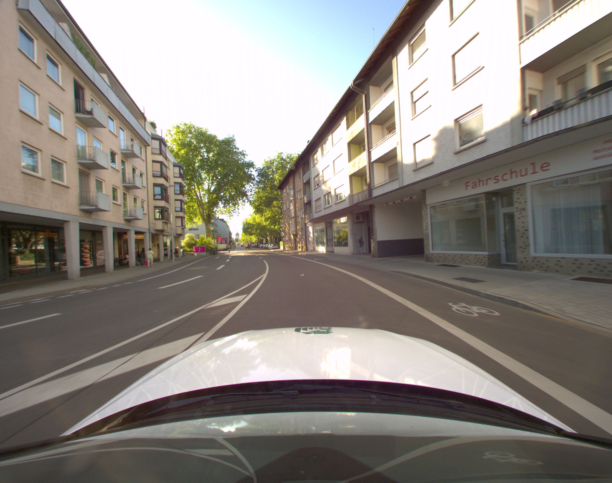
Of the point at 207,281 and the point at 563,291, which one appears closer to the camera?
the point at 563,291

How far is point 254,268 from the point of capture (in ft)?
43.7

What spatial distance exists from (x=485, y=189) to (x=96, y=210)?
22.5 m

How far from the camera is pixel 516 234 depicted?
26.3ft

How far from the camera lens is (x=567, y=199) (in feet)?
23.9

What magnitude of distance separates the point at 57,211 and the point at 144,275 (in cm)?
539

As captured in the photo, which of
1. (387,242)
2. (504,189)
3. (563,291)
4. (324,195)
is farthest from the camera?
(324,195)

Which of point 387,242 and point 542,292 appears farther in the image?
point 387,242

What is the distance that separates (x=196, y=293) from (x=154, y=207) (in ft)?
81.4

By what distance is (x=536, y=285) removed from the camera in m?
5.79

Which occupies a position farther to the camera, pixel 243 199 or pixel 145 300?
pixel 243 199

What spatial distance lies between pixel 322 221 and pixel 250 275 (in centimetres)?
1673

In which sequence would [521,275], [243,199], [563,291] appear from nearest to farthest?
1. [563,291]
2. [521,275]
3. [243,199]

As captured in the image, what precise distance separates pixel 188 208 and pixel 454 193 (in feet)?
163

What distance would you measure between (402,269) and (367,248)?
32.9 ft

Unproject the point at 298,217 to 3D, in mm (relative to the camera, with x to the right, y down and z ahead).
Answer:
(-1877, -3474, 36080)

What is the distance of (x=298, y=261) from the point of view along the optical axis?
53.9ft

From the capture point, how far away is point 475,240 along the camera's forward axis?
12.6 m

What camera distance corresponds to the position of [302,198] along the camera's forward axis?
110ft

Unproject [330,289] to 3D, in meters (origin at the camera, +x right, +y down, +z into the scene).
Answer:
(0.60, 1.45, 6.85)

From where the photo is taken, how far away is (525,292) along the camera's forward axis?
529 cm

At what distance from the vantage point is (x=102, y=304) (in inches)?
241

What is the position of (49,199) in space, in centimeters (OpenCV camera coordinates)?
(-1353, -209, 1190)
